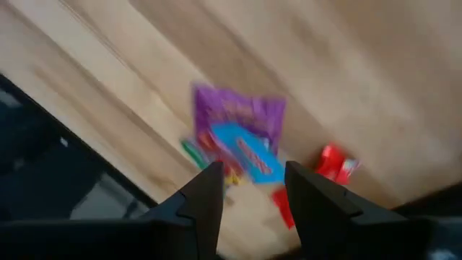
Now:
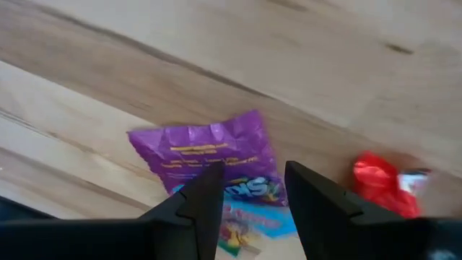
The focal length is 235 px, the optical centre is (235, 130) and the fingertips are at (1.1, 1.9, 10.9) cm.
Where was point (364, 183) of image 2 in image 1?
[325, 159]
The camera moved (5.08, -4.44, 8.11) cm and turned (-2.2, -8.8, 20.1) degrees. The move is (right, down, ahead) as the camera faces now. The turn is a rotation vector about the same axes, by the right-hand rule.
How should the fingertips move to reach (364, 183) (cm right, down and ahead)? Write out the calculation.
Same point in image 1: (325, 159)
Lens distortion: small
Without the rotation = (325, 159) rotated by (2.2, 8.8, -20.1) degrees = (372, 110)
Disparity in y = 110 − 183 = -73 px
Pixels from centre = 110 − 130 = -20 px
Depth = (focal length × move down − pixels from centre × move ahead) ÷ disparity = (235 × (-4.44) − (-20) × 8.11) ÷ (-73) = (-1043.4 − (-162.2)) ÷ (-73) = -881.2 ÷ (-73) = 12.1 cm
Right of the camera = (x − centre x) × depth ÷ focal length = (364 − 235) × 12.1 ÷ 235 = 6.6 cm
Down from the camera = (y − centre y) × depth ÷ focal length = (183 − 130) × 12.1 ÷ 235 = 2.7 cm
From the fingertips = (right, down, depth) − fingertips = (6.6, 2.7, 12.1) − (1.1, 1.9, 10.9) = (5.5, 0.8, 1.2) cm
Would closing now pinch that exact spot? no
